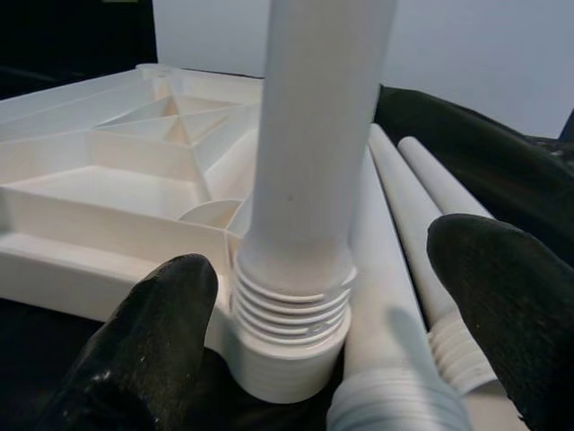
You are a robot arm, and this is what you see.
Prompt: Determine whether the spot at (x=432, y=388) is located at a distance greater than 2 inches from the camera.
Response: Yes

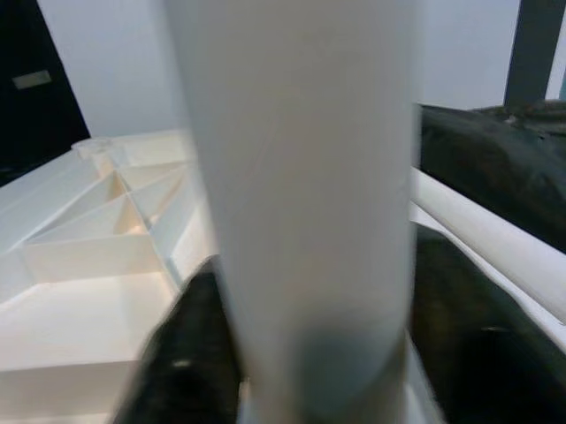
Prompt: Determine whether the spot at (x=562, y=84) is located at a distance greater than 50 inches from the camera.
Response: No

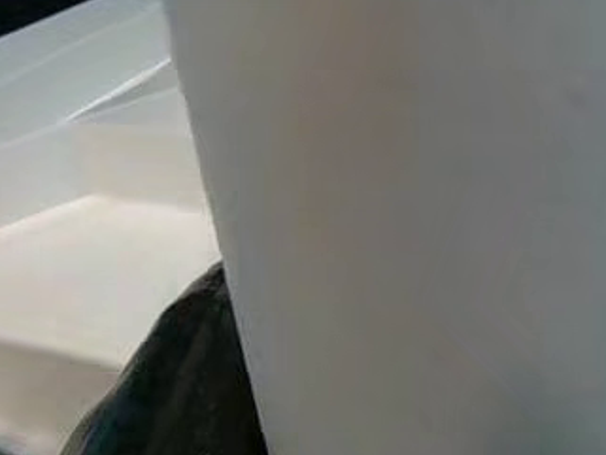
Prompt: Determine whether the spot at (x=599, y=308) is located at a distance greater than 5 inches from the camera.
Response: No

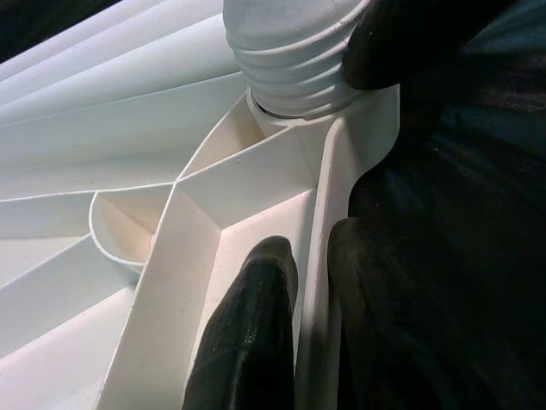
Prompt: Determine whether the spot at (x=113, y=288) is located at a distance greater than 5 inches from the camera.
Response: Yes

